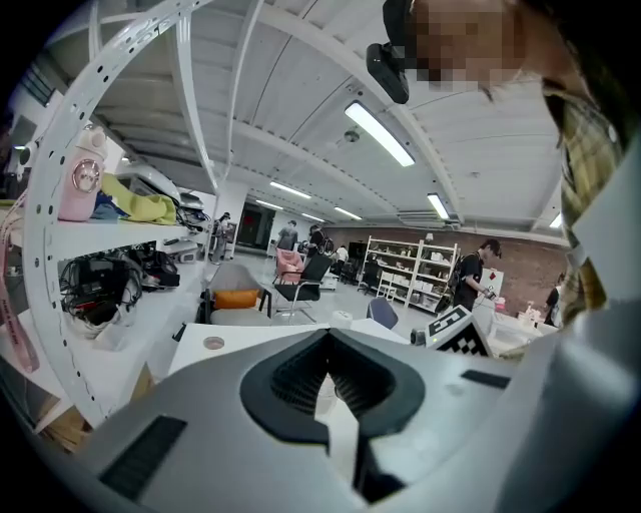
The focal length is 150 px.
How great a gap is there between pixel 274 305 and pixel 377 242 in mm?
4001

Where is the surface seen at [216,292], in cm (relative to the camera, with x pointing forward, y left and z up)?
(102.3, 83.1, -29.7)

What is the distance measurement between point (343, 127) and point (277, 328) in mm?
2600

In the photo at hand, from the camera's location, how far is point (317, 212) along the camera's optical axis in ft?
17.639

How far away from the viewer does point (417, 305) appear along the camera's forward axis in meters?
3.701

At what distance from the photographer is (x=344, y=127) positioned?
1.864 meters

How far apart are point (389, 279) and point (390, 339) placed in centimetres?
417.0

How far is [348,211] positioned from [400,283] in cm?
284.3

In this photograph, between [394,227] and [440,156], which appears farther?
[394,227]

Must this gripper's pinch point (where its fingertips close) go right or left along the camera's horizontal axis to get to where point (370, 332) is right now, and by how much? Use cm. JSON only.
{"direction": "right", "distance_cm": 20.1}

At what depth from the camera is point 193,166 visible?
73.6 cm

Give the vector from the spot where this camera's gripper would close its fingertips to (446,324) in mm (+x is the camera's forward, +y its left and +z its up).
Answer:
(39, -147, -35)

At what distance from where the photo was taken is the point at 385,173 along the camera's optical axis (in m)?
2.812

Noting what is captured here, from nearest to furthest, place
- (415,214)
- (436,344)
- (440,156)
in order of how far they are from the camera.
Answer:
1. (436,344)
2. (440,156)
3. (415,214)

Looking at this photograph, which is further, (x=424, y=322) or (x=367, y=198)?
(x=367, y=198)

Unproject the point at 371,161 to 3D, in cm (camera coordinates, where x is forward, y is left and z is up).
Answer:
(255.5, -91.1, 176.5)

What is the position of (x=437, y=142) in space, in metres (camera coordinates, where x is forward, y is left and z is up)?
(1.533, -1.599, 1.568)

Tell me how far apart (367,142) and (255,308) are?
2.764 meters

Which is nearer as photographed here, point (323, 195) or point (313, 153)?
point (313, 153)

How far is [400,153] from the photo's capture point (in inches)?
65.09

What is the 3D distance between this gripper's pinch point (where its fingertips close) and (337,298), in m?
3.612

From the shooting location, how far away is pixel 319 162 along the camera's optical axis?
2.880 meters

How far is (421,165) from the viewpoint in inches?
85.62

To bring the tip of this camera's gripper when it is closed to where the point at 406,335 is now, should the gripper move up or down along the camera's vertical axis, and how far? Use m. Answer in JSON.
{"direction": "down", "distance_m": 1.339}

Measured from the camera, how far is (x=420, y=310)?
373.6 centimetres

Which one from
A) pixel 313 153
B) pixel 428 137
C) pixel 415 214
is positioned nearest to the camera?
pixel 428 137

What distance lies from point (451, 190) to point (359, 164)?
189.5 centimetres
